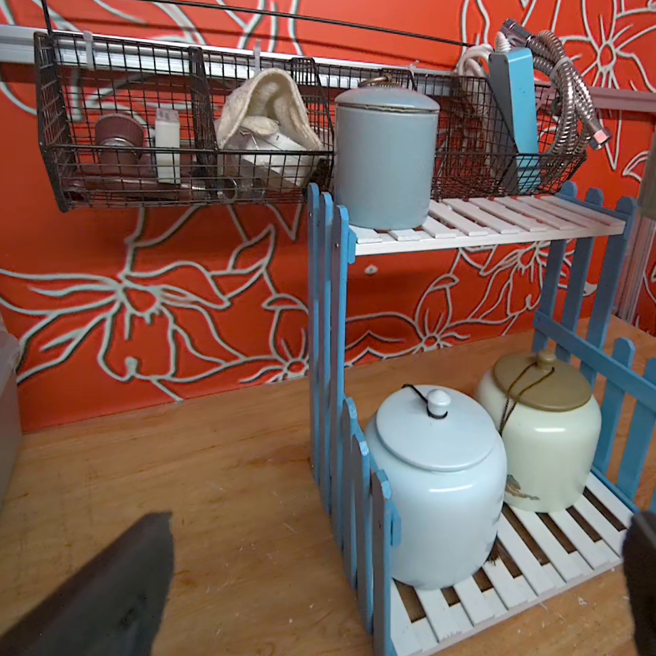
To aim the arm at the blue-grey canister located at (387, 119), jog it 0.3cm left and 3.5cm up.
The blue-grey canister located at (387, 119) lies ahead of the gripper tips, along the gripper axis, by 26.1cm.
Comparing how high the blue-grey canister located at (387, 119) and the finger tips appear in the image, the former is higher.
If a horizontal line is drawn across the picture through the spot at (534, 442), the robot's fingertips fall below it.
